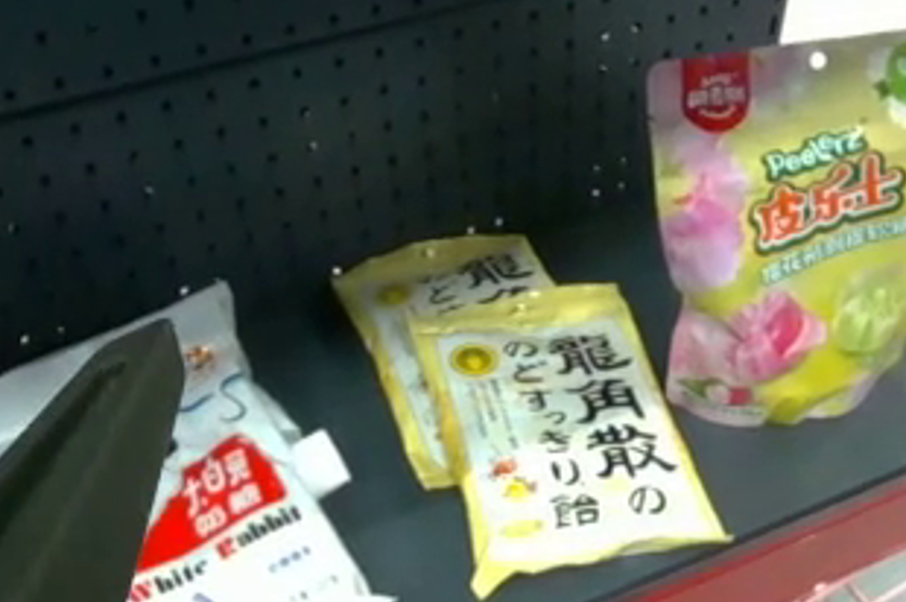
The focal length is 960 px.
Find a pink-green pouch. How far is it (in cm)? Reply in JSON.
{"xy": [819, 229], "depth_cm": 48.3}
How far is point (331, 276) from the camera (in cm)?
63.1
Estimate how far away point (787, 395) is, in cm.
53.0
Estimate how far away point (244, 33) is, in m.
0.511
